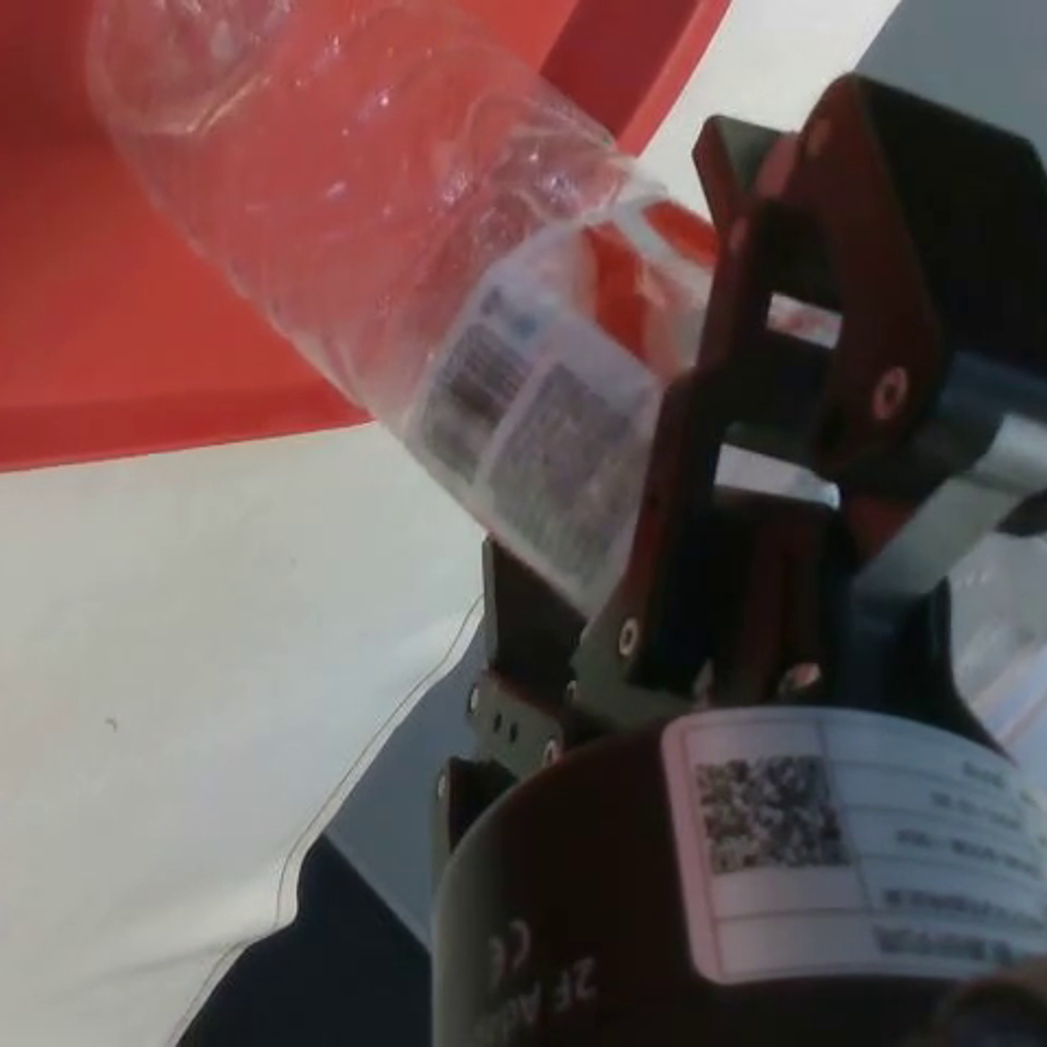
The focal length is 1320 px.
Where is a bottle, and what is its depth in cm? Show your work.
Pixel: (435, 227)
Edges: (304, 351), (551, 87)
Apparent span = sqrt((551 - 304)^2 + (351 - 87)^2) = 362 px
Physical span ≈ 6.6 cm
Distance from the camera = focal length * physical span / apparent span = 1320 * 6.6 / 362 = 24.1 cm
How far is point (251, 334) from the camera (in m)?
0.38
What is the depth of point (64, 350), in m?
0.32
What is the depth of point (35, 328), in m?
0.31
